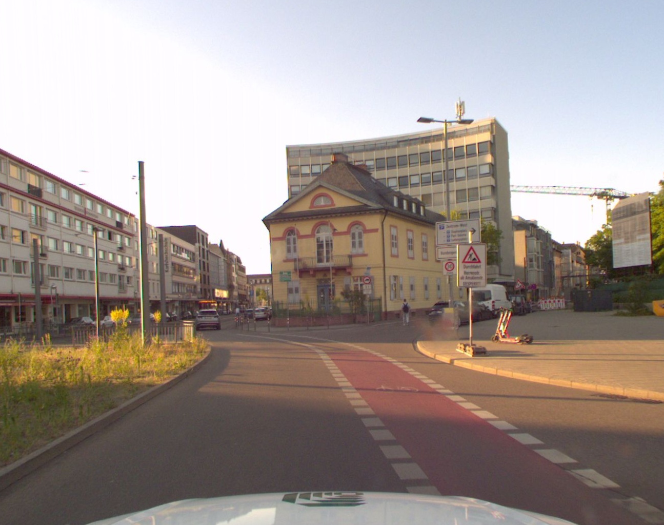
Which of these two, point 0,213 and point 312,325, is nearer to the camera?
point 312,325

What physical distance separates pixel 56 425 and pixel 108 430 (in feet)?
2.03

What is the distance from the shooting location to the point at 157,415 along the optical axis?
281 inches

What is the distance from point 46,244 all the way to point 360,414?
170 ft

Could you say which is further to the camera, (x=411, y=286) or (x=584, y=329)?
(x=411, y=286)

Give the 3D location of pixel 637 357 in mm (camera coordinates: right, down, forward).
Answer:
(7918, 2468, 13009)

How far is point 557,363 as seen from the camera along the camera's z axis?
12274 millimetres

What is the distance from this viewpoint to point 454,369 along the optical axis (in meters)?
12.5

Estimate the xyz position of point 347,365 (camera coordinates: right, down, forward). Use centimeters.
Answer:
(41, 281, 1347)

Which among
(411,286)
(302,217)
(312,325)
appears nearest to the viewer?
(312,325)

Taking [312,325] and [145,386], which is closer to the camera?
[145,386]

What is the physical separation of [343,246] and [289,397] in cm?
3282

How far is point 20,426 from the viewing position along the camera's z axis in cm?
555

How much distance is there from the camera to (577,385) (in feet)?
30.8

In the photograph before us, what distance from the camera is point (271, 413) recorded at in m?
7.32

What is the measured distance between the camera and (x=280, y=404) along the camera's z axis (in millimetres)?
8074

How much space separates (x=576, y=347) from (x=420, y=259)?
31683 millimetres

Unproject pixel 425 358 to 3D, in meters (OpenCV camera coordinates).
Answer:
(2.83, 2.92, 15.05)

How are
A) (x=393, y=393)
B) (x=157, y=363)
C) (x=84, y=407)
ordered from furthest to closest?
(x=157, y=363) → (x=393, y=393) → (x=84, y=407)

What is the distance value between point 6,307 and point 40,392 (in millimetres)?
36138

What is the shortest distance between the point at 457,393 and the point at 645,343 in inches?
442

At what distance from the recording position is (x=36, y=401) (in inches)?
312

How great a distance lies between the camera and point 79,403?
7.72 meters
